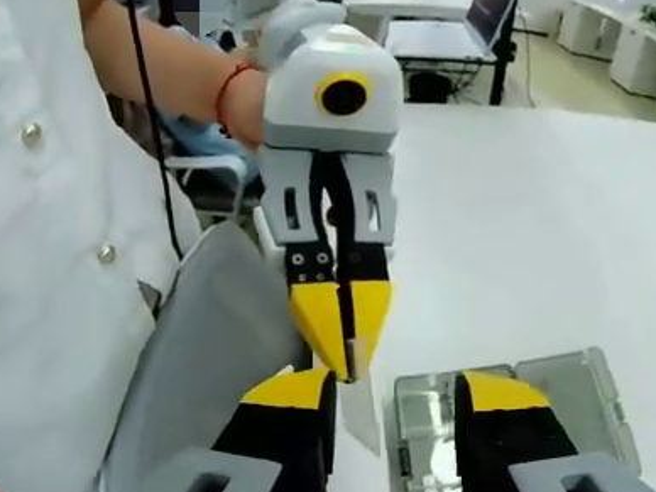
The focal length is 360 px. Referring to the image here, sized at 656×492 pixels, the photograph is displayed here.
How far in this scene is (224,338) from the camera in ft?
1.024

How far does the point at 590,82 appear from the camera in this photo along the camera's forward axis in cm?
265.3

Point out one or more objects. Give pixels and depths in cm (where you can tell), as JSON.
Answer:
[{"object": "box", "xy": [433, 459], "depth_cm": 29.0}, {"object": "divider", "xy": [357, 415]}]

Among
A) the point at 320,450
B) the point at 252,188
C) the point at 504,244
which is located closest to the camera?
the point at 320,450

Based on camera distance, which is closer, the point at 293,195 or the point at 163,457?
the point at 293,195

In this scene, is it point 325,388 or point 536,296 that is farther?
point 536,296

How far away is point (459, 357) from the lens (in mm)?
359

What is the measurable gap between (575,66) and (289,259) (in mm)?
4406

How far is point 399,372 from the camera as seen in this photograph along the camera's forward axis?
0.358 m

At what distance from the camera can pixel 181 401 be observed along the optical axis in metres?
0.253

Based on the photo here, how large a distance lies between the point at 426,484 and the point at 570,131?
2.550 ft

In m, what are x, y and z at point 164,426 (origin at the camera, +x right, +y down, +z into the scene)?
(-0.130, 0.138, 0.229)

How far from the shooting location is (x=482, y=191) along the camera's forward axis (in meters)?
0.534

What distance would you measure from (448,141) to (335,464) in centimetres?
58.4

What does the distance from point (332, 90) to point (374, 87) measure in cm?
2.1

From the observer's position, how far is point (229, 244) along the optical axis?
12.92 inches

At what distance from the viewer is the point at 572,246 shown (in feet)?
1.435

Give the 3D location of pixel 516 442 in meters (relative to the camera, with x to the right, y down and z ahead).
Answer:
(0.040, 0.046, 0.064)
